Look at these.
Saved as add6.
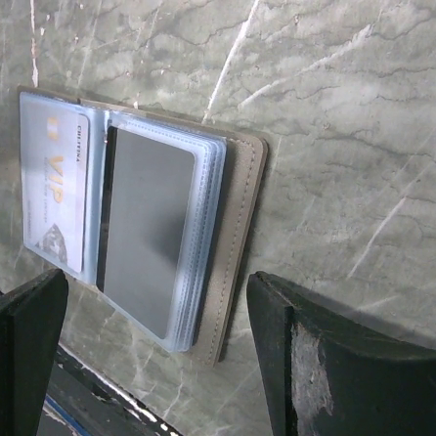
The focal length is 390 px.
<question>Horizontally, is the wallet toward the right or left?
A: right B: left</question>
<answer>B</answer>
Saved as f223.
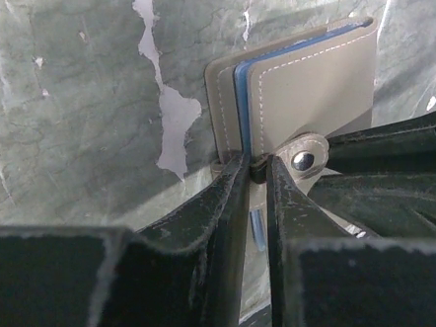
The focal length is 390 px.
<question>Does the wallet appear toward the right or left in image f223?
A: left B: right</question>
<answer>B</answer>
